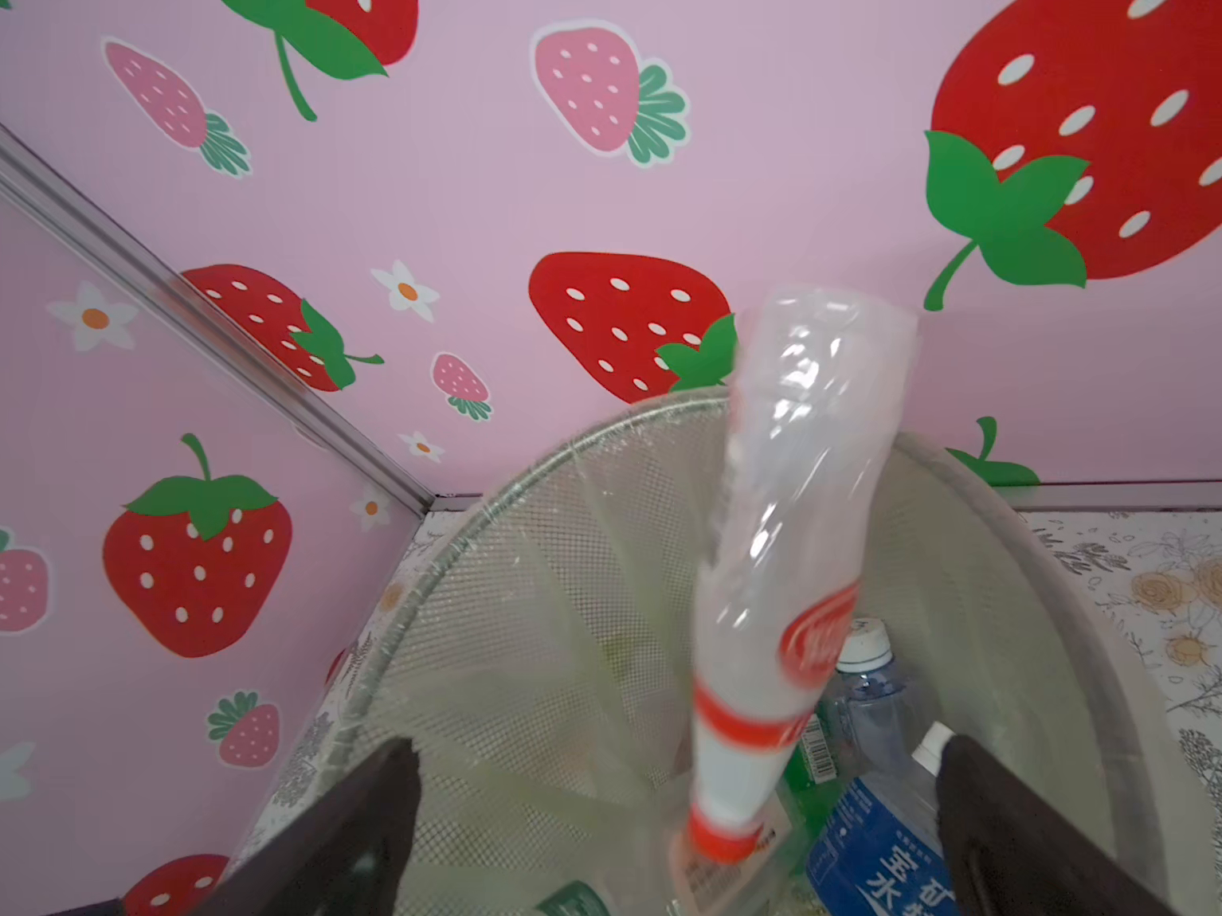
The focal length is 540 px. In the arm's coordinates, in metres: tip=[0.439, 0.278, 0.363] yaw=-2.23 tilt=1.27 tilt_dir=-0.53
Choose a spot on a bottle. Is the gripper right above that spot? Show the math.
Bottle: pixel (875, 867)
Going straight down, the gripper lands at: (849, 914)
Offset right in the picture ~ 0.014 m
Offset up in the picture ~ 0.012 m
Picture right, in the arm's axes = (cos(yaw), sin(yaw)) = (cos(-2.23), sin(-2.23)) = (-0.612, -0.790)
Picture up, in the arm's axes = (-sin(yaw), cos(yaw)) = (0.790, -0.612)
Move = offset right * picture right + offset up * picture up = 0.014 * (-0.612, -0.790) + 0.012 * (0.790, -0.612) = (0.001, -0.018) m
New position = tip + move = (0.439, 0.278) + (0.001, -0.018) = (0.440, 0.260) m
Distance to move = sqrt(0.001**2 + (-0.018)**2) = 0.018 m
Lined up (within 0.02 m)? 0.018 < 0.02, so yes
